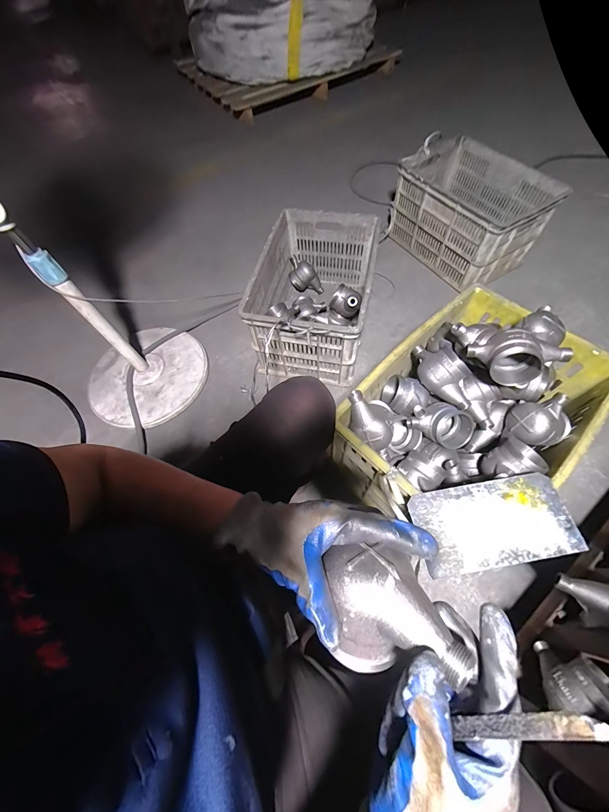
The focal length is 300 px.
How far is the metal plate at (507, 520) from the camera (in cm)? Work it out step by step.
Edges: (427, 568), (583, 537)
True span: about 25.0 cm
Span in pixels = sqrt((583 - 427)^2 + (568 - 537)^2) = 159 px
Distance = focal length * true span / span in pixels = 300 * 25.0 / 159 = 47.2 cm
